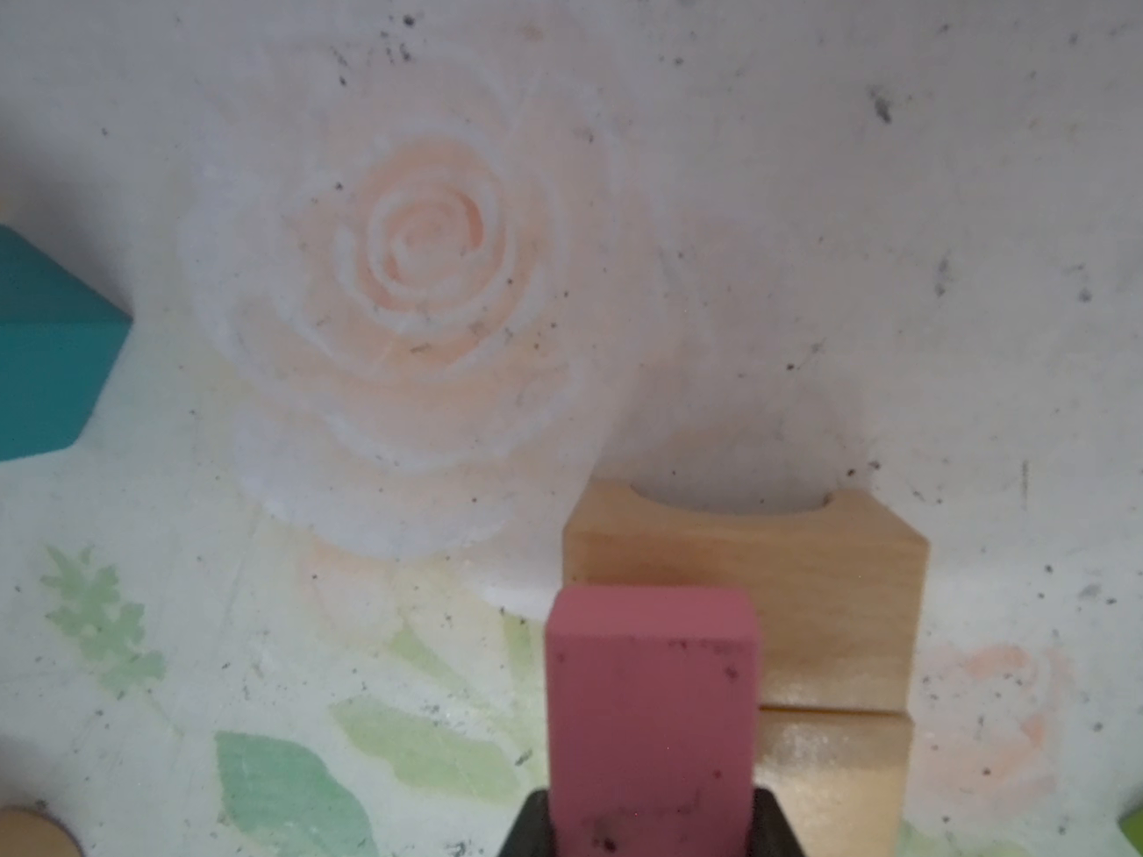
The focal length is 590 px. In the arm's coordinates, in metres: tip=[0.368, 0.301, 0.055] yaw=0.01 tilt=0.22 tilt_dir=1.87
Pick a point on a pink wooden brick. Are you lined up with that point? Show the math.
Pink wooden brick: pixel (651, 705)
Where the gripper would land: (644, 826)
Offset right in the image ≈ 0.002 m
Offset up in the image ≈ 0.027 m
Image right, in the arm's axes = (cos(yaw), sin(yaw)) = (cos(0.01), sin(0.01)) = (1.000, 0.010)
Image up, in the arm's axes = (-sin(yaw), cos(yaw)) = (-0.010, 1.000)
Move = offset right · image right + offset up · image up = 0.002 · (1.000, 0.010) + 0.027 · (-0.010, 1.000) = (0.002, 0.027) m
Target = tip + move = (0.368, 0.301) + (0.002, 0.027) = (0.370, 0.328) m
Length of the move = √(0.002² + 0.027²) = 0.027 m
Lined up (within 0.02 m)? 0.027 ≥ 0.02, so no
